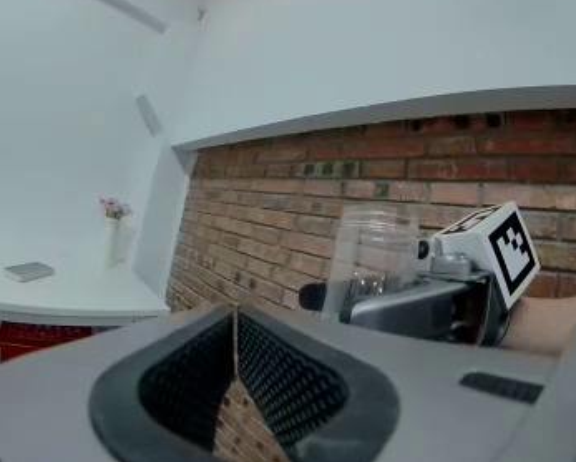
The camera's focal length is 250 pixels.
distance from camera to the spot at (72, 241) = 942 mm
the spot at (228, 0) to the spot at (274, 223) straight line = 1243 mm
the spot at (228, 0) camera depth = 986 mm
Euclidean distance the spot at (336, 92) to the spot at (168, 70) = 958 mm
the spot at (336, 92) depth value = 583 mm
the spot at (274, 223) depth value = 844 mm
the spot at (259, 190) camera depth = 906 mm
